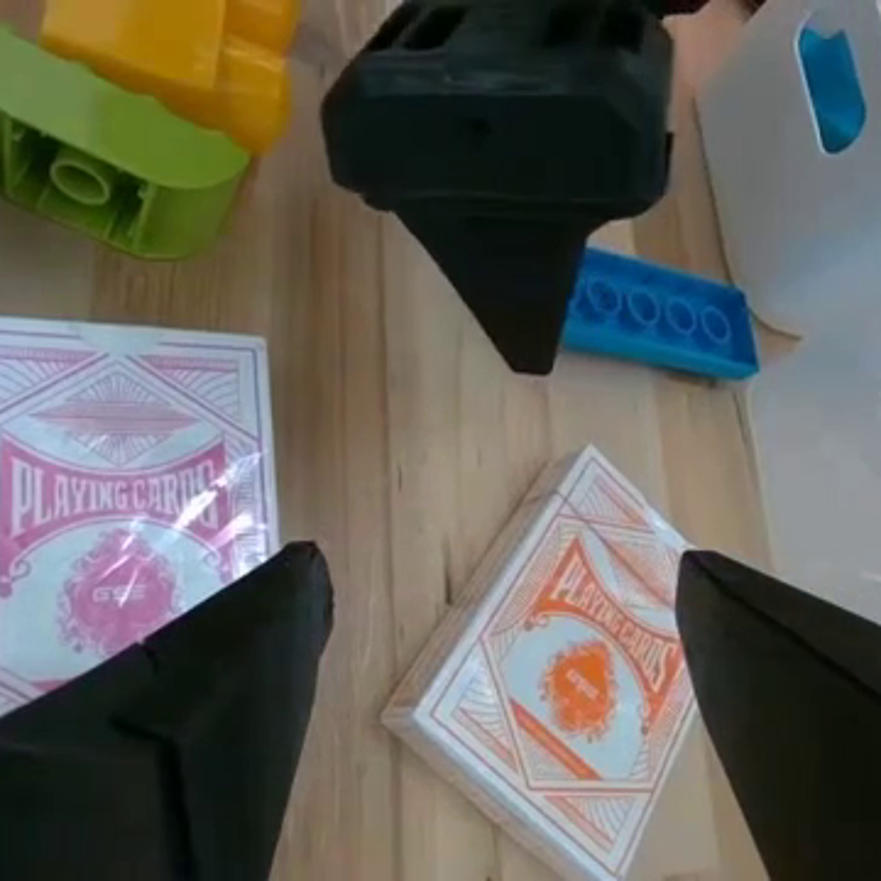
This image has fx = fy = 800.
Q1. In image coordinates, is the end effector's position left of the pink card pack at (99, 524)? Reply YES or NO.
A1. NO.

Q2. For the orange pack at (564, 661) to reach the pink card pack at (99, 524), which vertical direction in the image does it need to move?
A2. up

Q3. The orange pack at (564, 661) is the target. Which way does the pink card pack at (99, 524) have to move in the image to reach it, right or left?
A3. right

